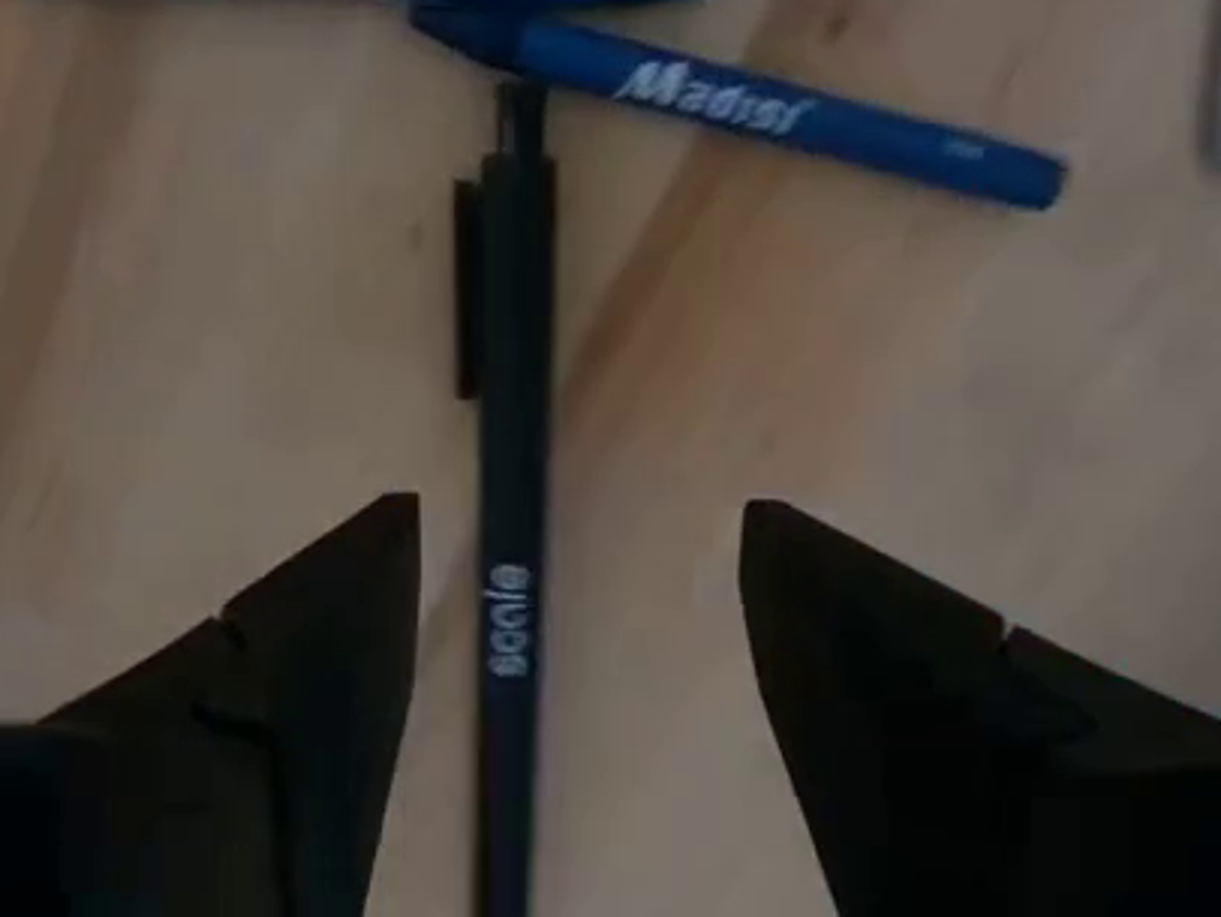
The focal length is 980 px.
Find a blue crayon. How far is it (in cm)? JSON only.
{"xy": [557, 55], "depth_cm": 12.4}
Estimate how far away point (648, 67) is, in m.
0.125
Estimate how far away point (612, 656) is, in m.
0.157
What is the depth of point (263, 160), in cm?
13.0
